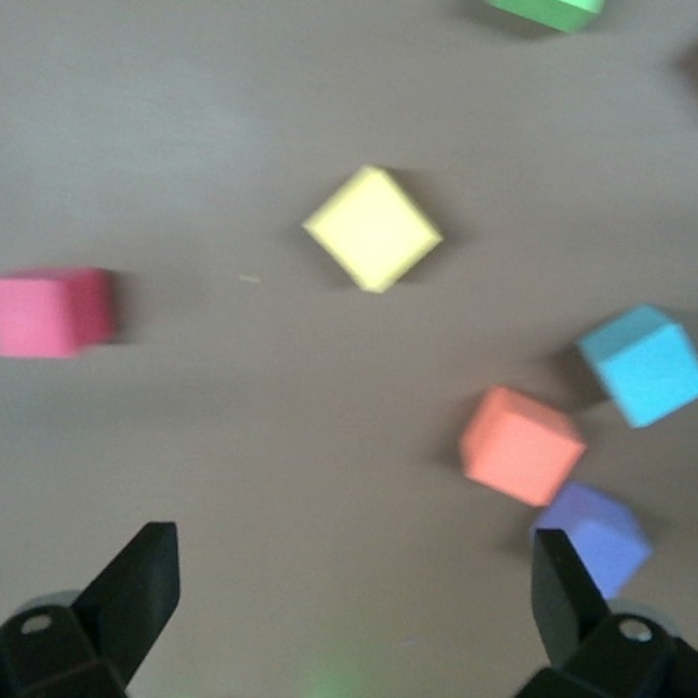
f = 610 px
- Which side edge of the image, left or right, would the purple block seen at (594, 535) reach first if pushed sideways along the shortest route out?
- Right
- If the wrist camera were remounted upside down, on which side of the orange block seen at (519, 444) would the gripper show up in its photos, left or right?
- Right
